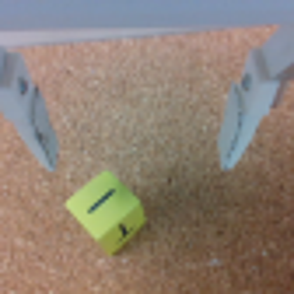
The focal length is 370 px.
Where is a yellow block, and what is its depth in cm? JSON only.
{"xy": [106, 211], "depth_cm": 21.5}
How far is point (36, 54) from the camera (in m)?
0.342
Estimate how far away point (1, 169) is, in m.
0.282
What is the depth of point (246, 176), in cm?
25.9
